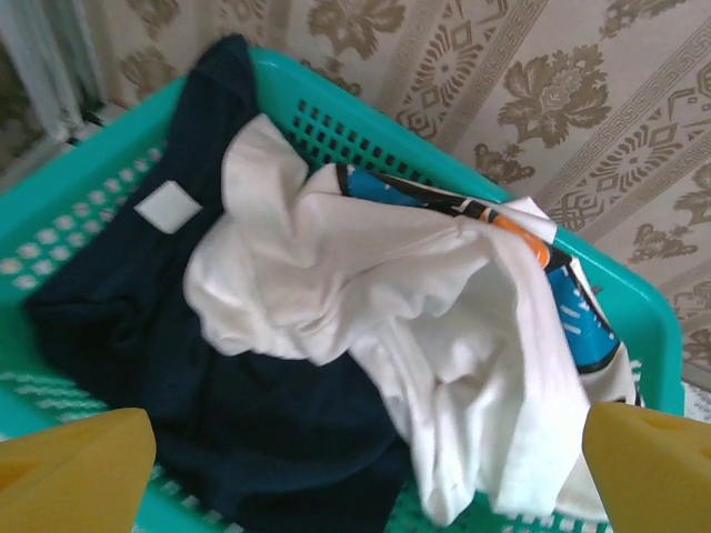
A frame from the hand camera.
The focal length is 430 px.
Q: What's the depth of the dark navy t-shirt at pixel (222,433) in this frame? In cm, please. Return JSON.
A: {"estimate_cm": 21.2}
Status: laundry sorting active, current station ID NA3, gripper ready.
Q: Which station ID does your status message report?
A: Station NA3
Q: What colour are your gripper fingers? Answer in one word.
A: Yellow
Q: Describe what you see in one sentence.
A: A green plastic basket holds a dark navy garment and crumpled white clothing, with patterned fabric behind it and yellow gripper fingers at the lower edges.
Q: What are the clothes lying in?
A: The clothes are lying in a plastic basket.
